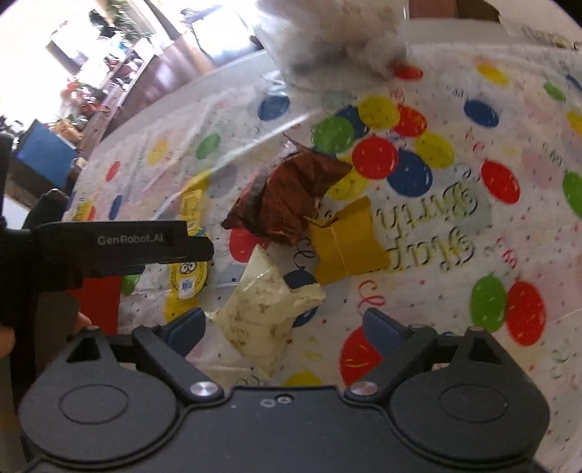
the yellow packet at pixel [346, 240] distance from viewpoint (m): 0.19
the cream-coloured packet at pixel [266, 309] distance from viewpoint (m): 0.16
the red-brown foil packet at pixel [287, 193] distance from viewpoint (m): 0.20
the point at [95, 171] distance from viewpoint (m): 0.45
